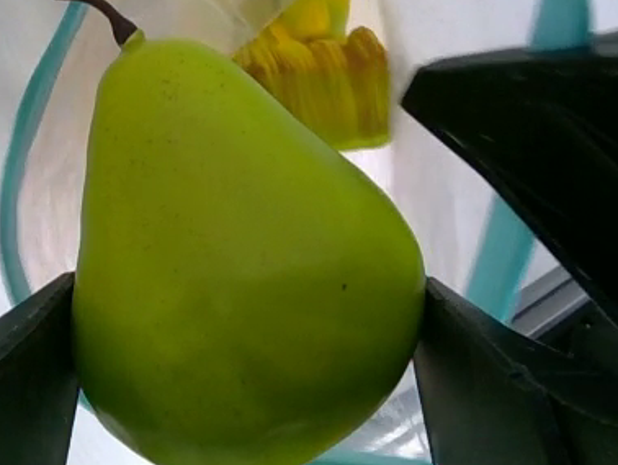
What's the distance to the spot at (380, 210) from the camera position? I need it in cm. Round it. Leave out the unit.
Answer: 13
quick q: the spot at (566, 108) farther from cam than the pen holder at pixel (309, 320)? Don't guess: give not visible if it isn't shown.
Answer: not visible
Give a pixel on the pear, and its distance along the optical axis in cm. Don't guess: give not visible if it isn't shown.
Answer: (237, 266), 11cm
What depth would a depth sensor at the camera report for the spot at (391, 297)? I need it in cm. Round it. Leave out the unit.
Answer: 12
